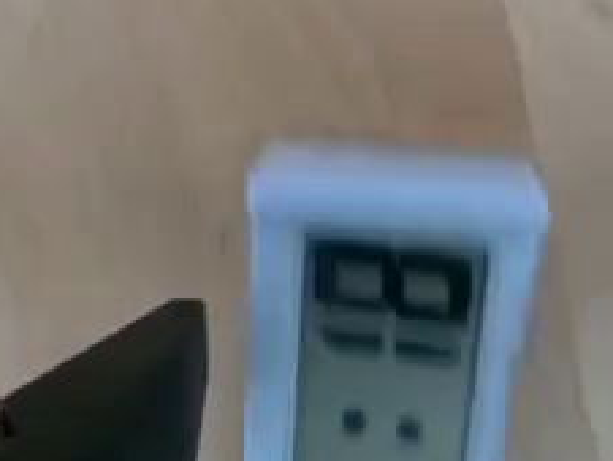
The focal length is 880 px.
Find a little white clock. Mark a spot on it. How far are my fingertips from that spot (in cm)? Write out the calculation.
Where the fingertips would meet: at (421, 330), depth ≈ 10.9 cm
Little white clock: at (400, 234), depth ≈ 9.4 cm
Ahead = object depth - fingertip depth = 9.4 - 10.9 = -1.5 cm
Right of the fingertips ≈ -0.4 cm
Down from the fingertips ≈ -1.3 cm
Total distance = √(ahead² + right² + down²) = √((-1.5)² + (-0.4)² + (-1.3)²) = 2.0 cm
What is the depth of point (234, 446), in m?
0.132
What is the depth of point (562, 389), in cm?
12.4
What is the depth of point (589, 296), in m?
0.120
